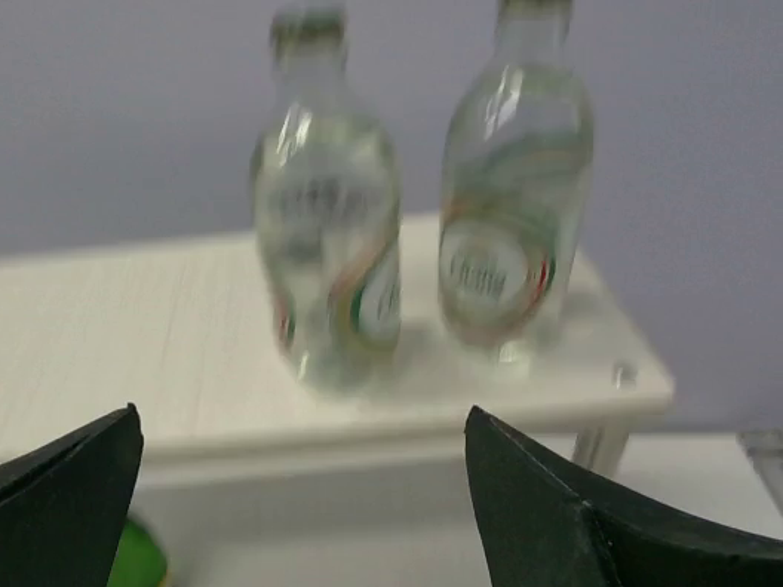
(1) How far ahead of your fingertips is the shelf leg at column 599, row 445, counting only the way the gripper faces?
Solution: That'd be 3 inches.
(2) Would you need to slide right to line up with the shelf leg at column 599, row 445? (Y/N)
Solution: Y
